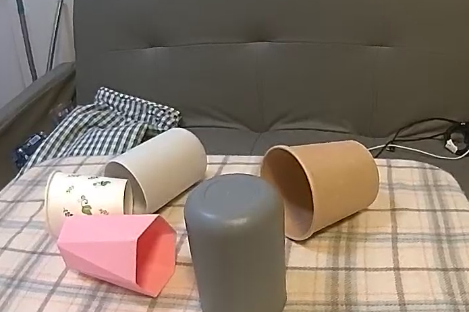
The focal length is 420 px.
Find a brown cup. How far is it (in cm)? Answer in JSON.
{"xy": [320, 188], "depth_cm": 35.1}
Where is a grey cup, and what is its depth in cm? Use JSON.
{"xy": [235, 251], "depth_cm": 26.7}
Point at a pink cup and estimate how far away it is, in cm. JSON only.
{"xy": [119, 253], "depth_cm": 30.4}
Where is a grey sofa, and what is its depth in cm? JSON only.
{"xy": [287, 73], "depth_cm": 100.8}
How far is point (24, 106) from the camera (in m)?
0.94
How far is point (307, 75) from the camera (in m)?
1.00
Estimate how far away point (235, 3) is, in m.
0.95
